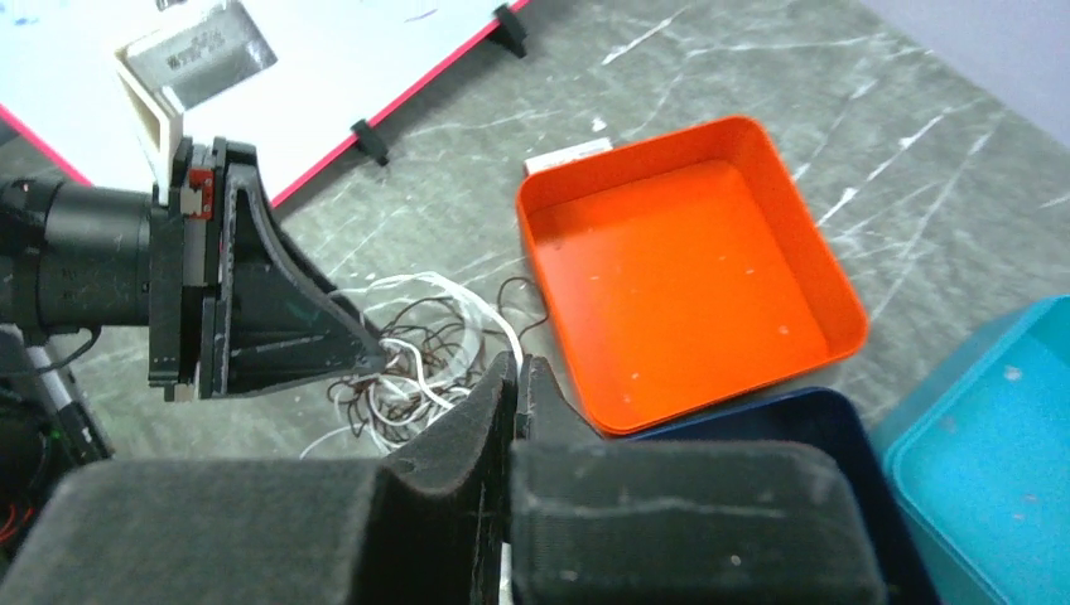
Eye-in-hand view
Q: Is the orange tray at (703, 303) too wide for a 0.5 m grip? Format: JSON
A: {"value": false}
Q: What camera-frame translation would place the whiteboard at (362, 49) exactly where the orange tray at (703, 303) is (left/right, up/down, forward/back)? (in metres) Positive means right and down and forward. Format: JSON
A: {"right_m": 0.255, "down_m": 0.194, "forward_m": -0.017}
